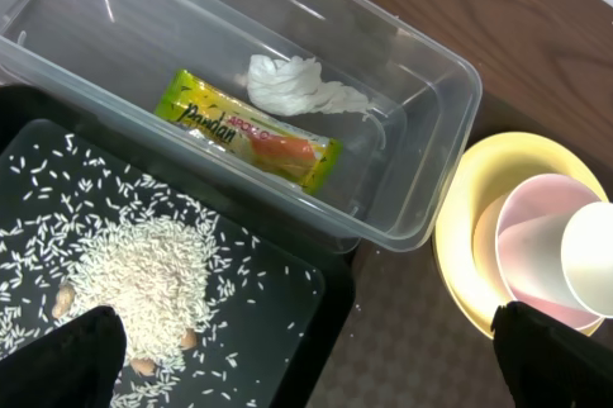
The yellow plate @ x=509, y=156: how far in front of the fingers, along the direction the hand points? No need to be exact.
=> 0.27 m from the fingertips.
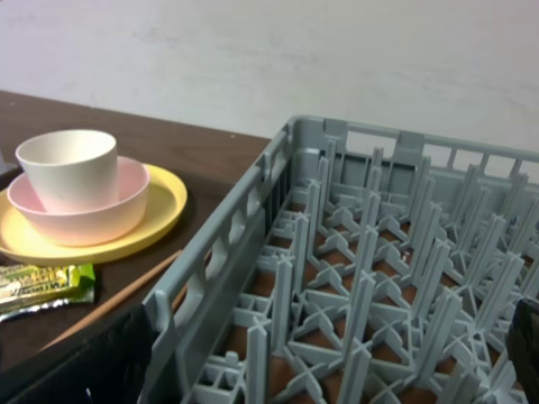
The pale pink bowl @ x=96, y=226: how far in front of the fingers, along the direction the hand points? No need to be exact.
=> 0.22 m from the fingertips.
